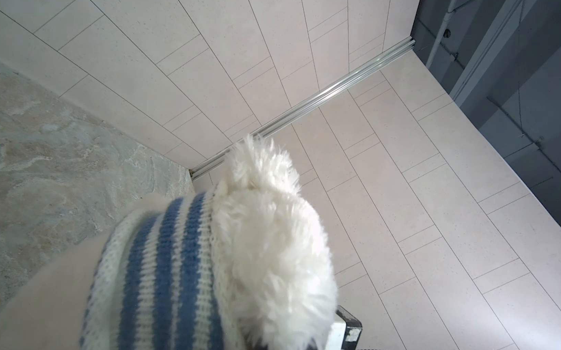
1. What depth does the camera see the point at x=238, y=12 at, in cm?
about 55.5 centimeters
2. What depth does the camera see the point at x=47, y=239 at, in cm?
about 35.9 centimeters
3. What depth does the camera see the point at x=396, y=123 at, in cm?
about 79.8 centimeters
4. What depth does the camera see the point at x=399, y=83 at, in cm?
about 83.6 centimeters
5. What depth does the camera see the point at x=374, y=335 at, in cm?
about 62.9 centimeters
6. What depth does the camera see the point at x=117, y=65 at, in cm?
about 53.8 centimeters
